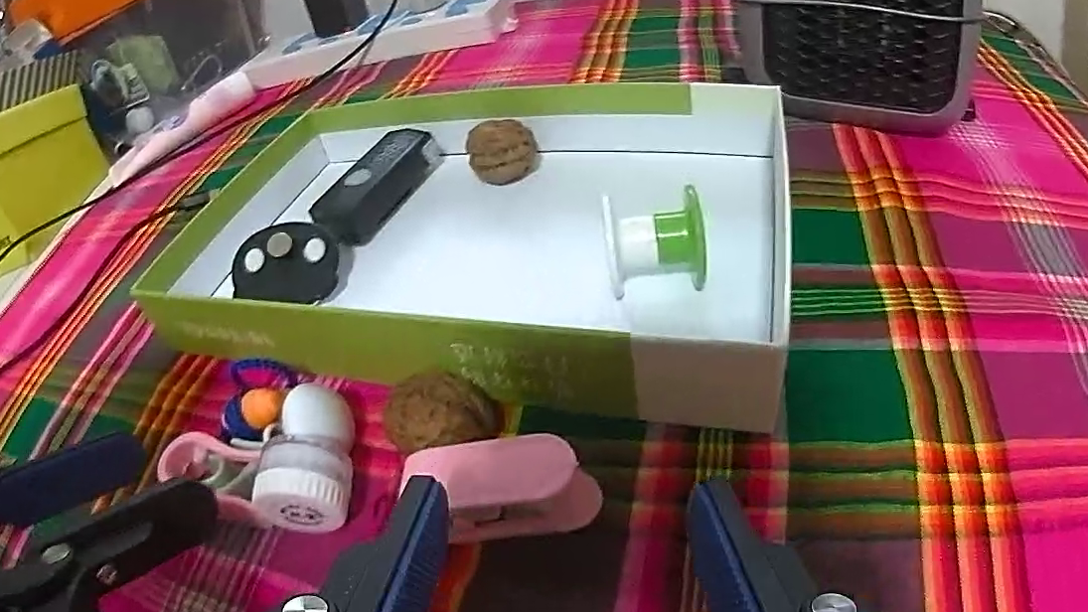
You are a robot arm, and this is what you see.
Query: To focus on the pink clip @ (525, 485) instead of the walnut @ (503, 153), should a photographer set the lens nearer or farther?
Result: nearer
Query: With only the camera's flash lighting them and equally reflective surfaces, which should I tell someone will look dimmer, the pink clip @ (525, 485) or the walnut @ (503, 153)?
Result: the walnut
